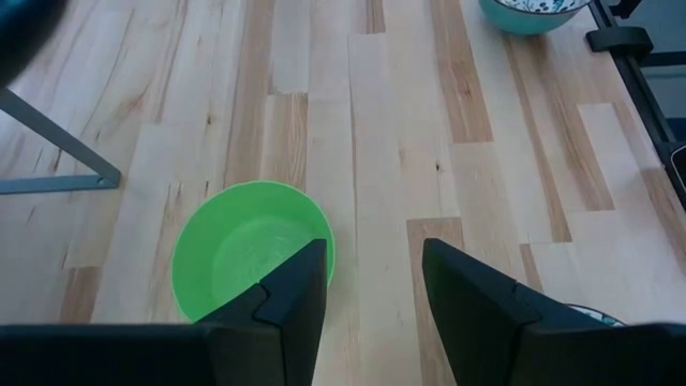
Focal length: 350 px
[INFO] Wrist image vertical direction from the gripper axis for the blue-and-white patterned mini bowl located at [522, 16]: up
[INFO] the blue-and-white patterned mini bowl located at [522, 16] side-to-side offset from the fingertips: right: 16 cm
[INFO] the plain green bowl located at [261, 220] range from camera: 30 cm
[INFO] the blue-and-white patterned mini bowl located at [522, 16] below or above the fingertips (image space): above
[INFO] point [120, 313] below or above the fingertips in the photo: below
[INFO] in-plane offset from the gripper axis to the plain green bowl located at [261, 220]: left: 8 cm / down: 7 cm
